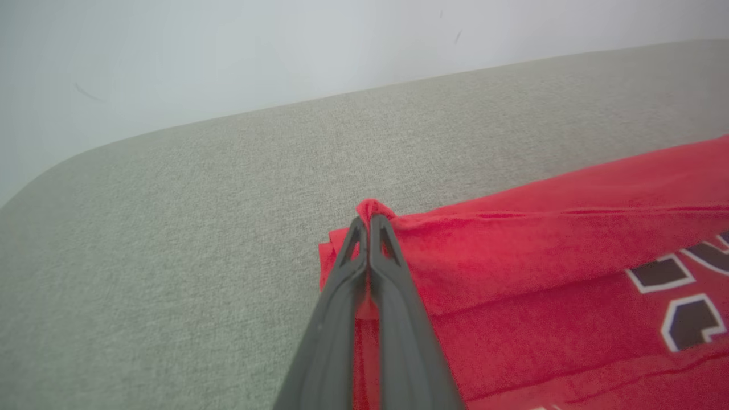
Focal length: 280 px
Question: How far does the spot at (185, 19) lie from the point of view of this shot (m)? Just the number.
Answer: 0.351

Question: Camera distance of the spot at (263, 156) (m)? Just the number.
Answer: 0.222

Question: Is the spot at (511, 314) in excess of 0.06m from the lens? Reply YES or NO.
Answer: YES

